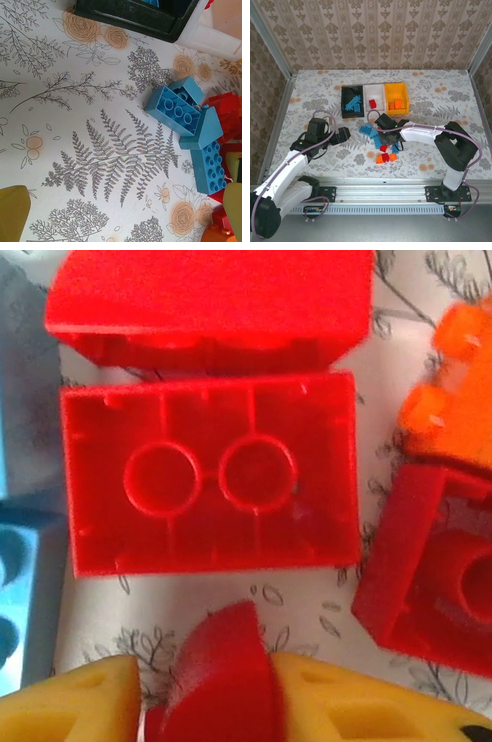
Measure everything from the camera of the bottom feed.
From one end to the other, the upturned red brick at (212, 472) is roughly 1.9 in.
A grasp on the upturned red brick at (212, 472) requires a jaw opening of about 1.2 in.
The upturned red brick at (212, 472) sits 3.2 in from the camera.
